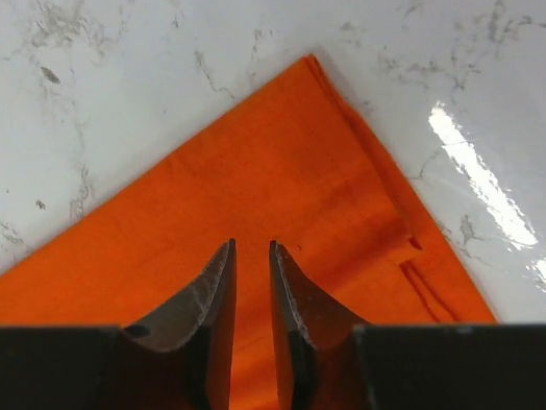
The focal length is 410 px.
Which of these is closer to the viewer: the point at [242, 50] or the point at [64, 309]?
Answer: point at [242, 50]
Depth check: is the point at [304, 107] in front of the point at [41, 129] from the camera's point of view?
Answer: Yes.
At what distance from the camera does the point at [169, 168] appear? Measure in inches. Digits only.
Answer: 8.1
